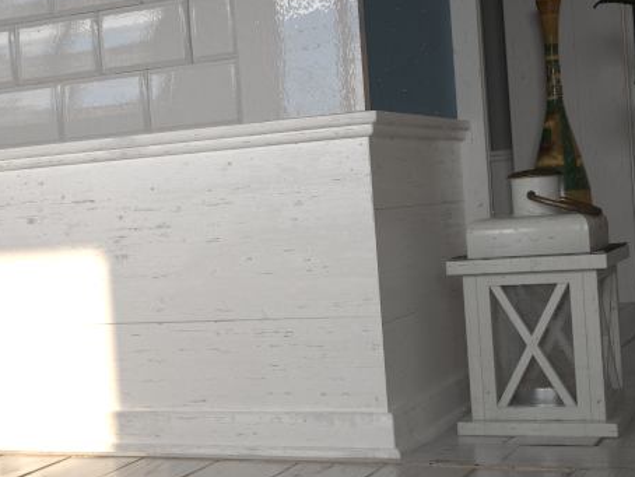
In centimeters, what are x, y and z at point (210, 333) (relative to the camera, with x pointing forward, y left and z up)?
(227, 20, -17)

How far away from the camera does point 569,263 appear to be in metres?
2.19

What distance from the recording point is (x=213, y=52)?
2.21 m

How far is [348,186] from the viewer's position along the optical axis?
2145mm

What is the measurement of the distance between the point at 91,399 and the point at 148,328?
0.19 m

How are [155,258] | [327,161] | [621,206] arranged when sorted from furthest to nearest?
[621,206] → [155,258] → [327,161]

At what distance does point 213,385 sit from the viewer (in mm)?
2271

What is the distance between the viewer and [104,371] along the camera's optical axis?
7.75 feet

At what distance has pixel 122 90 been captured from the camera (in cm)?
228

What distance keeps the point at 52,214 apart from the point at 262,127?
49 cm

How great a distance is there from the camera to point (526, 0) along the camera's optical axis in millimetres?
4658

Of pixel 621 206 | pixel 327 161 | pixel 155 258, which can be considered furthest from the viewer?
pixel 621 206

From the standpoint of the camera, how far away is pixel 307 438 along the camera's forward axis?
7.18ft

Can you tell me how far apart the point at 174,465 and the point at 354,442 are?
33cm

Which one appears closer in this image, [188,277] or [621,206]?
[188,277]

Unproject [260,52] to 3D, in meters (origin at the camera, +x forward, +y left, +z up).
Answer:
(2.17, 0.10, 0.33)

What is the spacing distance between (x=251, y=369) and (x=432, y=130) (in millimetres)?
594

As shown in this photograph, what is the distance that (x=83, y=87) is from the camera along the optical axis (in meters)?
2.32

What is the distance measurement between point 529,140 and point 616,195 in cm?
38

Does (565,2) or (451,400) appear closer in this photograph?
(451,400)

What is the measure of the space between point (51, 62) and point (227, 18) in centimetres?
38

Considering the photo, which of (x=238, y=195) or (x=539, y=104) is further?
(x=539, y=104)

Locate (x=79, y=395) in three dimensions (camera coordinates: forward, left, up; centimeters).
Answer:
(239, 46, -30)
